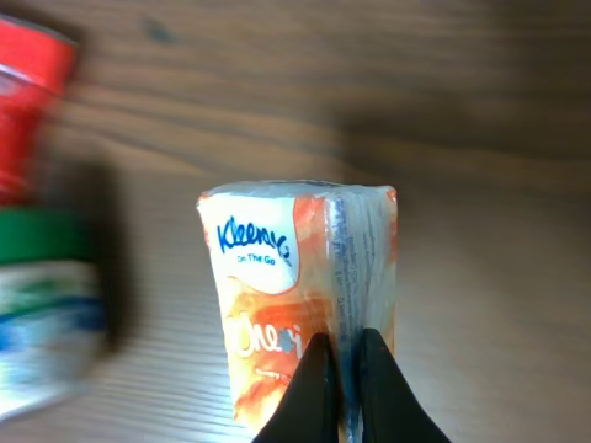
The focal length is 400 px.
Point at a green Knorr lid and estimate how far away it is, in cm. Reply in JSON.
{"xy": [11, 235], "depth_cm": 16.5}
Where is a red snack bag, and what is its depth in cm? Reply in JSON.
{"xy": [9, 57], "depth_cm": 19.9}
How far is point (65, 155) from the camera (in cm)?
21.9
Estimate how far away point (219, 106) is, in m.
0.211
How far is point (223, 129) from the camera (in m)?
0.211
